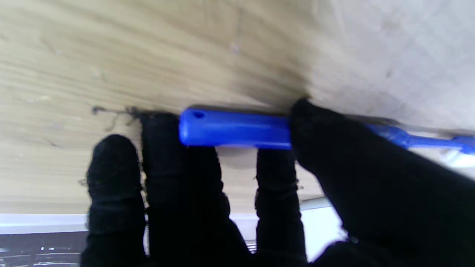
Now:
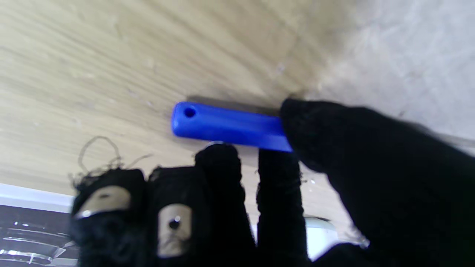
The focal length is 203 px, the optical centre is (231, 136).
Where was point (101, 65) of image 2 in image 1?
[49, 85]
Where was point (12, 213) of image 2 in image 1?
[36, 239]
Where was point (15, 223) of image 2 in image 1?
[42, 248]
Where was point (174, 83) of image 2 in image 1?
[130, 89]
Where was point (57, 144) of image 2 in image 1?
[49, 169]
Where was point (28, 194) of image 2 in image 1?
[48, 219]
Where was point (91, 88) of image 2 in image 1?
[52, 109]
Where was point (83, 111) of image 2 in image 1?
[57, 134]
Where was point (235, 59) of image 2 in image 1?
[182, 49]
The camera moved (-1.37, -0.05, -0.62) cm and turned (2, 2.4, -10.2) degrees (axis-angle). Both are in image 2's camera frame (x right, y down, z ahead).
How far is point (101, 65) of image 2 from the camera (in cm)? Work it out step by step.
Same point in image 1: (49, 85)
Lens distortion: small
Corrected for the turn = (49, 85) rotated by (-2, -2.4, 10.2) degrees = (47, 58)
Disparity in x = 47 − 101 = -54 px
Pixels from centre = 47 − 231 = -184 px
Depth = (focal length × move right − pixels from centre × move ahead) / disparity = (203 × (-1.37) − (-184) × (-0.62)) / (-54) = (-278.11 − 114.08) / (-54) = -392.19 / (-54) = 7.3 cm
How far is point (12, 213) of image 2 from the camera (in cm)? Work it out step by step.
Same point in image 1: (36, 239)
Lens distortion: too large to triangulate
Estimated depth ≈ 35.5 cm
